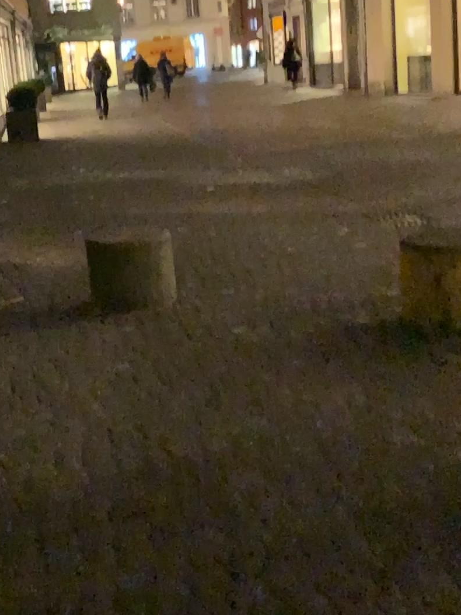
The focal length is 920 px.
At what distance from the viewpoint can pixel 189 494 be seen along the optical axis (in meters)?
2.79

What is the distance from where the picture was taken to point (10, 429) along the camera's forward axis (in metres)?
3.42

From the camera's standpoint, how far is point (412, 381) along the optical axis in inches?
141

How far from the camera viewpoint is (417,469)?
2.86m

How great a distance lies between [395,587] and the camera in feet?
7.42

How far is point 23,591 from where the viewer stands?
2353mm

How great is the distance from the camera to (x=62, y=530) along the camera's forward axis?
8.68ft

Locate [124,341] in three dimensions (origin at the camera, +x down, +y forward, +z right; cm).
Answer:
(16, 437, -50)

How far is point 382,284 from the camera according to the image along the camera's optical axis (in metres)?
4.89

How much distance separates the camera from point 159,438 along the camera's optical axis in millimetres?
3230
